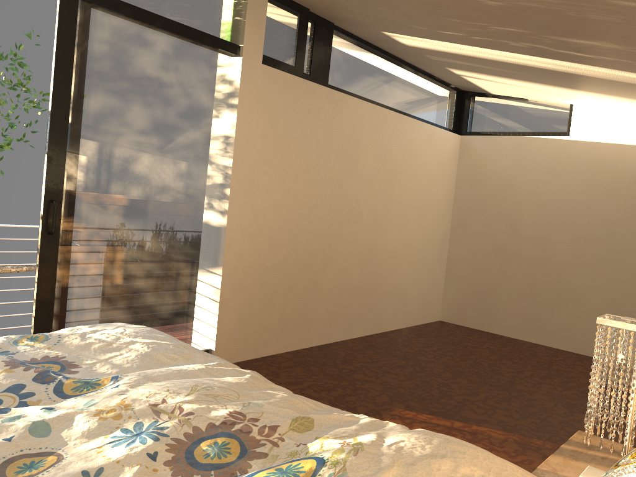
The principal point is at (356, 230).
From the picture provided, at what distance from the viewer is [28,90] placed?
19.1 ft

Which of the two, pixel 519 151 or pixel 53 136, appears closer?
pixel 53 136

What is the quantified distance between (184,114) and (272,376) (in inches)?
66.4

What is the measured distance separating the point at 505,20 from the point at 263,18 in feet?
4.98

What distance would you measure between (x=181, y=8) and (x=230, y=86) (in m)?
0.52

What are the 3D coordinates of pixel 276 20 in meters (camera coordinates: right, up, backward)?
(-0.53, 1.40, -3.66)

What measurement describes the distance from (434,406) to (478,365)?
112 centimetres

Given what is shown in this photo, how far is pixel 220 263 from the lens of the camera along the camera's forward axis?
3508mm

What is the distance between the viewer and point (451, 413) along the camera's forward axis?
3.14 meters

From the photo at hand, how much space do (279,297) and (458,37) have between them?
7.15ft

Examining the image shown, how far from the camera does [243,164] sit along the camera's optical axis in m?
3.53

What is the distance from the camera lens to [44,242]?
2.66 m

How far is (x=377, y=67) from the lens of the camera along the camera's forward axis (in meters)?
4.68

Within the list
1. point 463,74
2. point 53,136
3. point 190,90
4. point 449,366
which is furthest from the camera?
point 463,74

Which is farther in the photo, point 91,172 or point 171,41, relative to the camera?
point 171,41

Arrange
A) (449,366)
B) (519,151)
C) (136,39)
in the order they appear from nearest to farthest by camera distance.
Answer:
(136,39), (449,366), (519,151)

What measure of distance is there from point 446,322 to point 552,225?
59.2 inches

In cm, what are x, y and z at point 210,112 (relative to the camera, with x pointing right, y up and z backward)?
(-88, 72, -333)

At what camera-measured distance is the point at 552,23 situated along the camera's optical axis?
2.93 metres

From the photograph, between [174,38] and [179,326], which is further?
[179,326]

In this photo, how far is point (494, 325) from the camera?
550cm

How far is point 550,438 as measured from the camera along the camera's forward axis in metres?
2.93

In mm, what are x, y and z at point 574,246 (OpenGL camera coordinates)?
(2004, -147, -5053)
